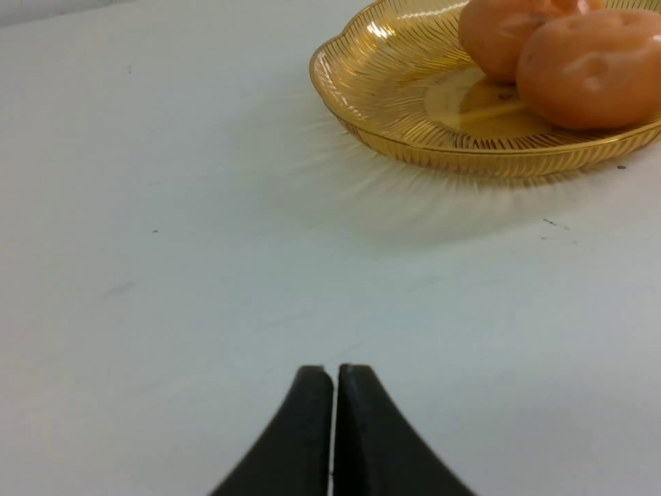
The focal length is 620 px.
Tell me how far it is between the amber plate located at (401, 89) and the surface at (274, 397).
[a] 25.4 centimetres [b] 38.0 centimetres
[a] 25.4 centimetres
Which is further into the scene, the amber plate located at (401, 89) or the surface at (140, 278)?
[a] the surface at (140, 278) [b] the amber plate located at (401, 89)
[b] the amber plate located at (401, 89)
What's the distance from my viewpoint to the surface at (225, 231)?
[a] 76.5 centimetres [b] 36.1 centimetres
[b] 36.1 centimetres
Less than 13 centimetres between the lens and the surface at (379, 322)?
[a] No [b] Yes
[a] No
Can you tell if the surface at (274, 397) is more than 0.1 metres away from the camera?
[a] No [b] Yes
[b] Yes
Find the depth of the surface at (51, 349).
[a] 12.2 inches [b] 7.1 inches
[a] 12.2 inches
